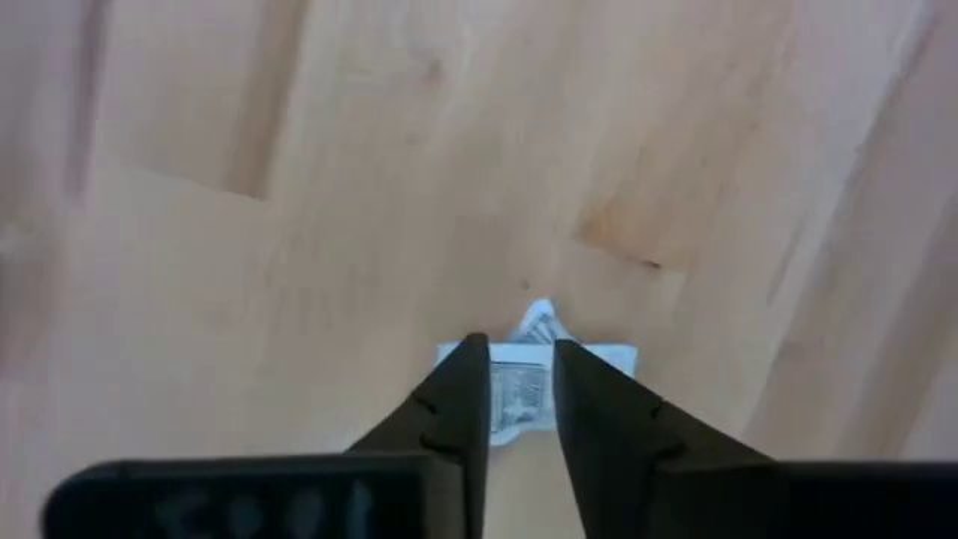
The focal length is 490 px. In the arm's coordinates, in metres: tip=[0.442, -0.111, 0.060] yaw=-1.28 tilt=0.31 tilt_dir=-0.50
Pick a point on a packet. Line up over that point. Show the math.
Packet: pixel (521, 393)
Spot straight below the gripper: (487, 319)
Error right in the image ≈ 0.011 m
Error up in the image ≈ -0.024 m
Image right, in the arm's axes = (cos(yaw), sin(yaw)) = (cos(-1.28), sin(-1.28)) = (0.287, -0.958)
Image up, in the arm's axes = (-sin(yaw), cos(yaw)) = (0.958, 0.287)
Move = error right × image right + error up × image up = 0.011 × (0.287, -0.958) + (-0.024) × (0.958, 0.287) = (-0.020, -0.017) m
New position = tip + move = (0.442, -0.111) + (-0.020, -0.017) = (0.422, -0.128) m
Distance to move = √((-0.020)² + (-0.017)²) = 0.026 m
Already lined up (within 0.02 m)? 0.026 ≥ 0.02, so no
